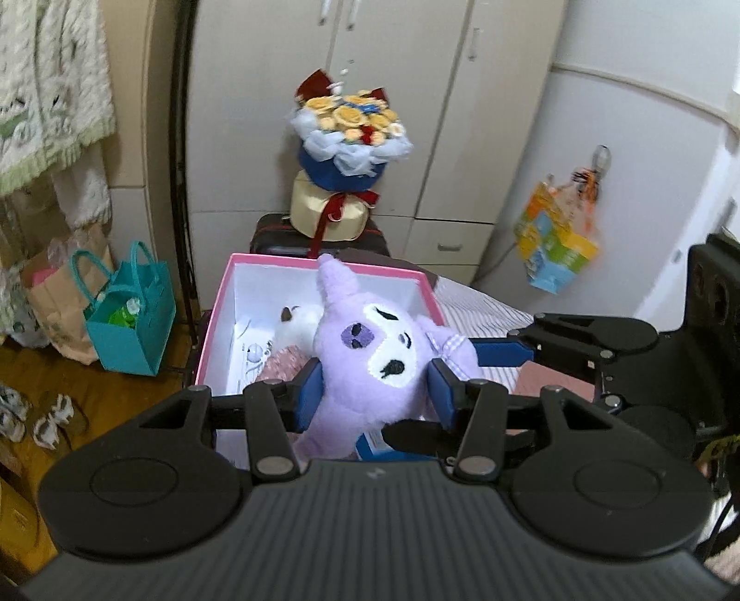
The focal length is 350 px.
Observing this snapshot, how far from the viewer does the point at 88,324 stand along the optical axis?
2.083ft

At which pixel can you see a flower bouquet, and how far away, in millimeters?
[347, 139], 622 millimeters

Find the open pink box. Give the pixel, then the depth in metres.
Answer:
(297,284), 0.355 metres

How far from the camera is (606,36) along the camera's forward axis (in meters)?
0.64

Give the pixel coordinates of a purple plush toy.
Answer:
[370,365]

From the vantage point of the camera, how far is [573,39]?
0.77 m

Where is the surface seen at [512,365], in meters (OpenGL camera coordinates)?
(0.081, -0.047, -0.187)

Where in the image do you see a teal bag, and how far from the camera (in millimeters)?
[130, 319], 742 millimeters

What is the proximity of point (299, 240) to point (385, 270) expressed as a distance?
51.4 centimetres

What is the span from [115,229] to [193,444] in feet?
4.01

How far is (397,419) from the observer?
0.14 metres

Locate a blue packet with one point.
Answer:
(370,446)

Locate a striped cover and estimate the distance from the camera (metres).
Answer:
[481, 315], 0.533 metres

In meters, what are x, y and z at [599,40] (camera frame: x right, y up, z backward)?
(0.681, 0.738, -0.669)

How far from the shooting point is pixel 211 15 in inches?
22.08

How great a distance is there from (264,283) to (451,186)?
87.0 centimetres

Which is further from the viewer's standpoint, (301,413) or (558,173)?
(558,173)

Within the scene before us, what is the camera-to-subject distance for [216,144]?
78.2 cm

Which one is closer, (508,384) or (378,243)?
(508,384)

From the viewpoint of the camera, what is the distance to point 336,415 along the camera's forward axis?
13.7cm

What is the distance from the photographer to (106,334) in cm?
65.7

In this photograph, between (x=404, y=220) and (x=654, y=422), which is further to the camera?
(x=404, y=220)

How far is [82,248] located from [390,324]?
994 millimetres
